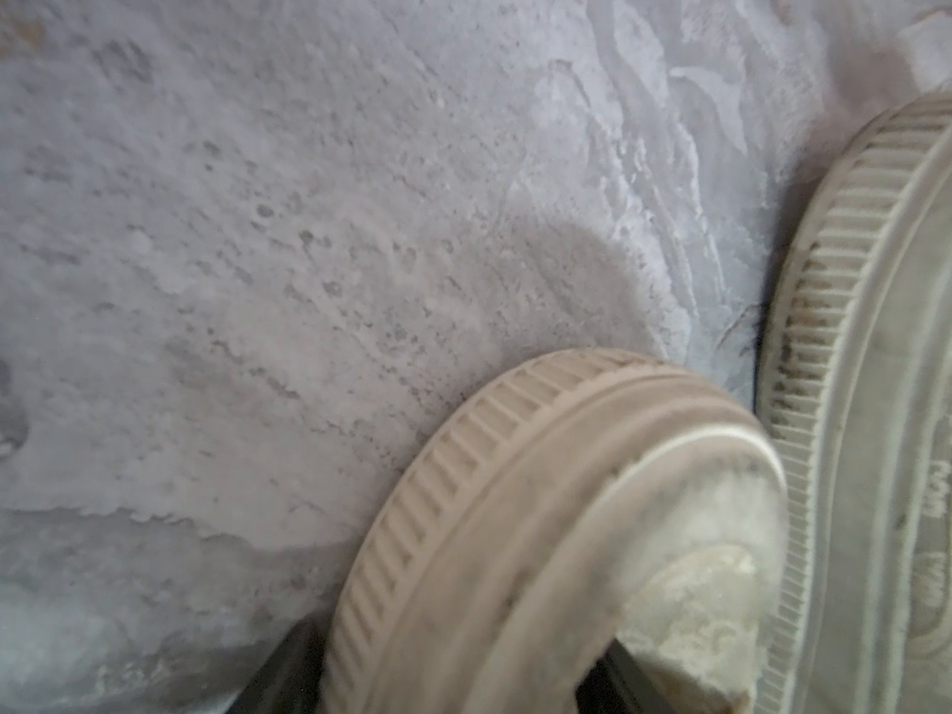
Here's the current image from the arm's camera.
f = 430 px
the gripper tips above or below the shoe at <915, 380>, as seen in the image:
below
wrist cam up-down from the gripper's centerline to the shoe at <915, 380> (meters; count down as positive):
-0.039
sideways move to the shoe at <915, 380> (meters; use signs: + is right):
+0.125
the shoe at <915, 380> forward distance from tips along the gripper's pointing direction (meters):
0.041
